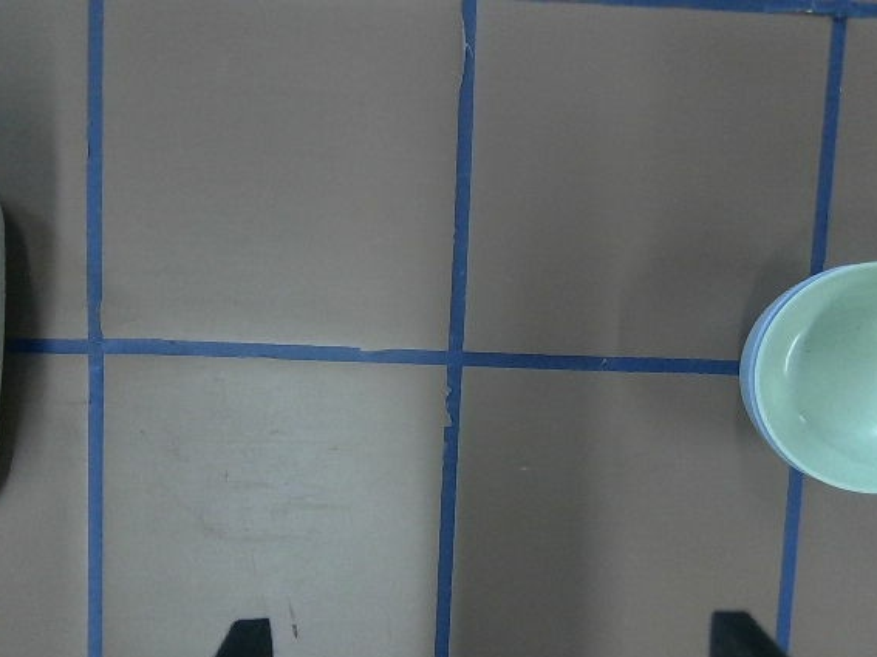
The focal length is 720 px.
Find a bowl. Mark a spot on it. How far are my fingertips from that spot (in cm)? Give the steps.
Where the fingertips would meet: pixel (486, 631), depth ≈ 16.0 cm
Bowl: pixel (831, 364), depth ≈ 48.0 cm
Ahead = object depth − fingertip depth = 48.0 − 16.0 = 32.0 cm
Right of the fingertips ≈ 25.6 cm
Down from the fingertips ≈ -6.4 cm
Straight-line distance = √(ahead² + right² + down²) = √(32.0² + 25.6² + (-6.4)²) = 41.5 cm
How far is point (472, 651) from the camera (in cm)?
50.3
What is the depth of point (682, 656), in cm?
50.7
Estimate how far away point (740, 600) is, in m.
0.504
